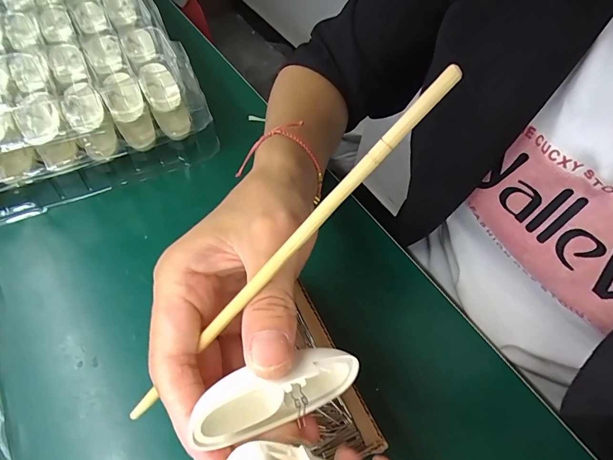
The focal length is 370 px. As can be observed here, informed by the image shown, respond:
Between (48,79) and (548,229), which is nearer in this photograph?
(548,229)

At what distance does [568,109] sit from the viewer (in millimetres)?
196

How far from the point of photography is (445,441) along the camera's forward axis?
29.4cm

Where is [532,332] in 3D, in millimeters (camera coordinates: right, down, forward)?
(178, 81, 295)

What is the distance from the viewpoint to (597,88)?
0.602 ft

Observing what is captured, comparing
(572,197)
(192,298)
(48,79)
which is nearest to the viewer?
(192,298)

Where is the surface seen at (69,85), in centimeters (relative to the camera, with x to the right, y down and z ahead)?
(-20.3, -12.4, 32.1)

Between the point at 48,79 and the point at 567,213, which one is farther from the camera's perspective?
the point at 48,79

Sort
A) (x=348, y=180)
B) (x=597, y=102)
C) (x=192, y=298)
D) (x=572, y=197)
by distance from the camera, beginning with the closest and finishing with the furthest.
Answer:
(x=348, y=180) < (x=192, y=298) < (x=597, y=102) < (x=572, y=197)

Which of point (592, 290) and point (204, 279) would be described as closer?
point (204, 279)

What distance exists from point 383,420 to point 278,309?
0.745 feet

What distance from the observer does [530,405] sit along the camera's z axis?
0.283 m

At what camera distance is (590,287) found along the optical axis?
0.224 metres

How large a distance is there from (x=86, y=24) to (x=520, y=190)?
0.423 metres

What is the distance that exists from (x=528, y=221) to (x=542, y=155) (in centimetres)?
4.8

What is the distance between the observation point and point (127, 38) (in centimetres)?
35.1

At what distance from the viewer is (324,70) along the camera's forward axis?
0.329 metres

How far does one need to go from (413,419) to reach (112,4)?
485 millimetres

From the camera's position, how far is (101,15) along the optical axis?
1.236 ft

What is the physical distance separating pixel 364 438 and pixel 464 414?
158 millimetres

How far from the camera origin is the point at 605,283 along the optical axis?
216 millimetres

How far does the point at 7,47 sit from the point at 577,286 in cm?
50.1

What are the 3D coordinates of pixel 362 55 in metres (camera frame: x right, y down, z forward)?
(0.044, -0.138, 0.294)
